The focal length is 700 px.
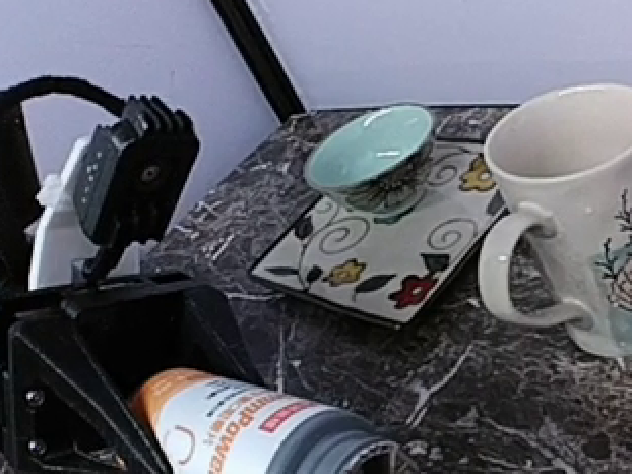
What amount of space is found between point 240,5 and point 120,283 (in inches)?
27.37

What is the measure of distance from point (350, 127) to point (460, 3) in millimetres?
181

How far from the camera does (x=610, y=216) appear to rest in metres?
0.31

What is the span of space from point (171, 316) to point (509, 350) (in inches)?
9.12

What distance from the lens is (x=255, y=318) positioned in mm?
595

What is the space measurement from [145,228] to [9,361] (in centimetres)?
7.1

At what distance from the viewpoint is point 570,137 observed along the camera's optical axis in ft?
1.21

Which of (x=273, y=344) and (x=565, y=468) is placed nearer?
(x=565, y=468)

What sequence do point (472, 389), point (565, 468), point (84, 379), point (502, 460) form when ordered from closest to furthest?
point (84, 379) → point (565, 468) → point (502, 460) → point (472, 389)

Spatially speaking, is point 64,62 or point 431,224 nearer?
point 431,224

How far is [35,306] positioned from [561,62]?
0.55 meters

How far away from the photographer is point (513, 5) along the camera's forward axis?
62.8cm

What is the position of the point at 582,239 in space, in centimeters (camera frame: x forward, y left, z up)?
(32.4, -13.0, 0.0)

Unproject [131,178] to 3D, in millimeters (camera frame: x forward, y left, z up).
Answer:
(244, 66, 22)

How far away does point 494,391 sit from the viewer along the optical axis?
40.5 centimetres

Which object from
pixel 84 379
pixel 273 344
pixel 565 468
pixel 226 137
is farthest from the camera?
pixel 226 137

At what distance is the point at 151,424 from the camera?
0.22m

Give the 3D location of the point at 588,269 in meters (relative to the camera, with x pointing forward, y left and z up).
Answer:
(0.336, -0.138, -0.015)

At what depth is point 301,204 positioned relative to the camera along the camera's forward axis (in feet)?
2.35

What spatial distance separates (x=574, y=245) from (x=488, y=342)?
131 mm

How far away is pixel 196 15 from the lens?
889mm

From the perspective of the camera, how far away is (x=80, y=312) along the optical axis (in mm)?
256
